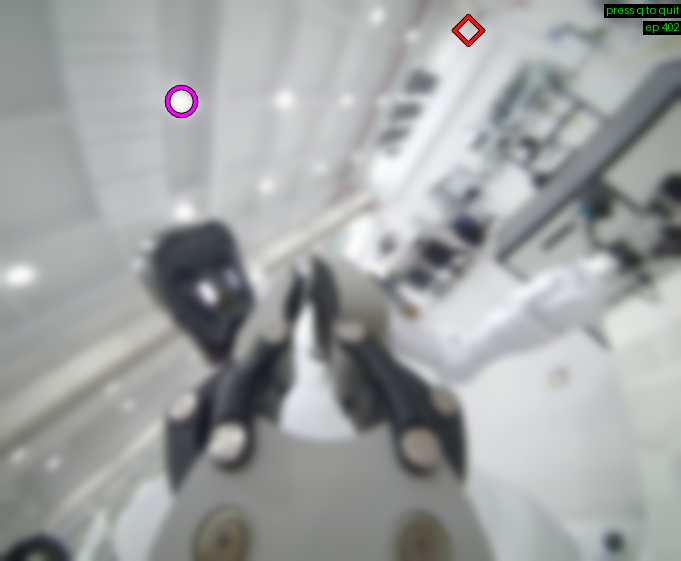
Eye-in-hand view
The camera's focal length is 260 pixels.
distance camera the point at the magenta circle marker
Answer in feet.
~9.9 feet
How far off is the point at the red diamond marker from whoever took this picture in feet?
~13.5 feet
